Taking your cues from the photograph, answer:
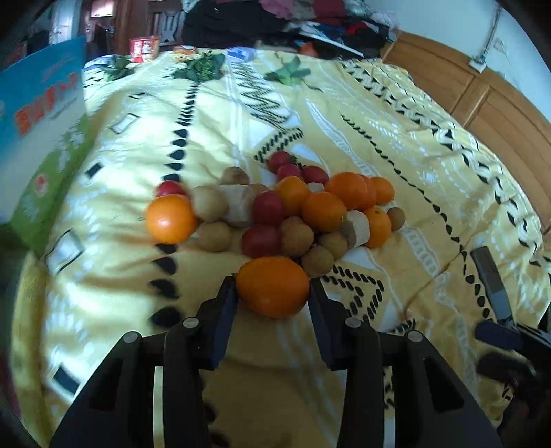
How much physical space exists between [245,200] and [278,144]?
0.117 m

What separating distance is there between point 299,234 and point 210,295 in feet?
0.232

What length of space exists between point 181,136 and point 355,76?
2.724ft

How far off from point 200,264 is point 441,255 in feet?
0.778

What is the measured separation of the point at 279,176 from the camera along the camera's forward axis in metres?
0.204

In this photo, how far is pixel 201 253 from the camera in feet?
0.455

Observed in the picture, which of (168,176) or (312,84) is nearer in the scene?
(168,176)

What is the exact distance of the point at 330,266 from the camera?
0.494 feet

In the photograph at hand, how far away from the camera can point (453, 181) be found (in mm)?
315

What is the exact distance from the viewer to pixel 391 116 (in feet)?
1.576

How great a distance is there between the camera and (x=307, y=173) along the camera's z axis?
20.7 centimetres

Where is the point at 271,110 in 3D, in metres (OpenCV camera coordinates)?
(-0.006, -0.201, 0.316)

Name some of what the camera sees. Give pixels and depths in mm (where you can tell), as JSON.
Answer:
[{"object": "yellow patterned bedspread", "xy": [344, 121], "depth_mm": 357}, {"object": "blue box", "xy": [41, 145]}]

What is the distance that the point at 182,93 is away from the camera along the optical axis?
0.273 metres

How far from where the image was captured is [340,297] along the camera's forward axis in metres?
0.140

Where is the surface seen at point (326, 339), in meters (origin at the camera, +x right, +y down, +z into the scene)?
(0.020, 0.042, 0.072)

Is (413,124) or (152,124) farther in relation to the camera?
(413,124)
